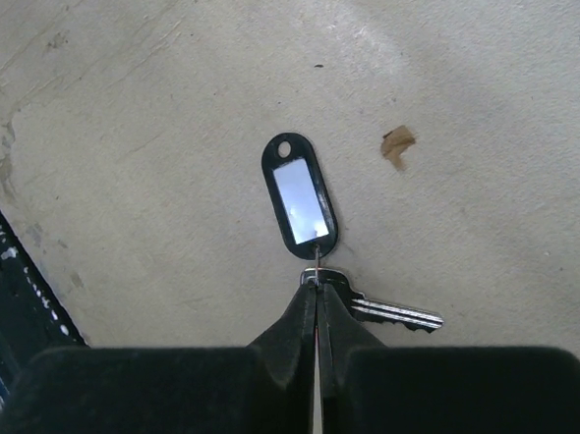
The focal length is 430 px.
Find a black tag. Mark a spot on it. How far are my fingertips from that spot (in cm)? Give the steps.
Where the fingertips would meet: at (317, 283), depth ≈ 14.8 cm
Black tag: at (304, 212), depth ≈ 15.9 cm
Ahead = object depth - fingertip depth = 15.9 - 14.8 = 1.1 cm
Right of the fingertips ≈ -0.5 cm
Down from the fingertips ≈ -2.4 cm
Straight-line distance = √(ahead² + right² + down²) = √(1.1² + (-0.5)² + (-2.4)²) = 2.7 cm
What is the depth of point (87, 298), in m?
0.21
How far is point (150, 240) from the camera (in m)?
0.19
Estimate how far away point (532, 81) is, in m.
0.13
